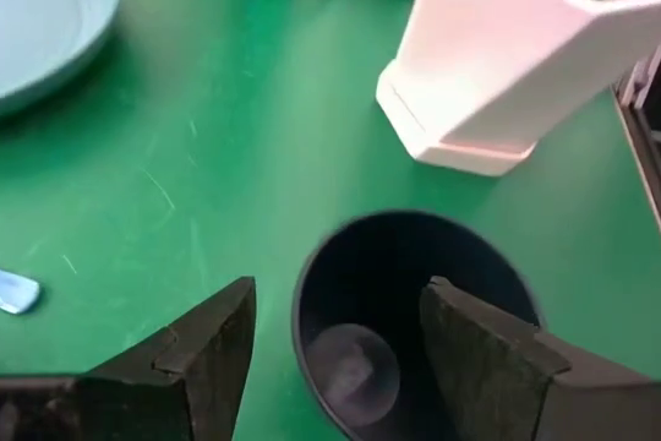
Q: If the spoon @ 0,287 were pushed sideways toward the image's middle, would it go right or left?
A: right
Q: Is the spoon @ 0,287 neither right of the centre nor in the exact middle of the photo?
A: yes
